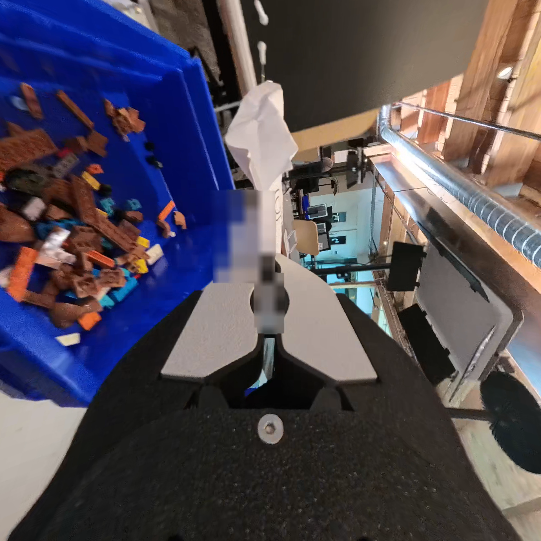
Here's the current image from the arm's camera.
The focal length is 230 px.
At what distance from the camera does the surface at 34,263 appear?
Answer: 17.0 cm.
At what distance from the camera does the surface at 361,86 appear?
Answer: 39.1 cm.
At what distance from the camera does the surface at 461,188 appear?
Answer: 267.4 cm.
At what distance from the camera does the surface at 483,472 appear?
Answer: 379.5 cm.
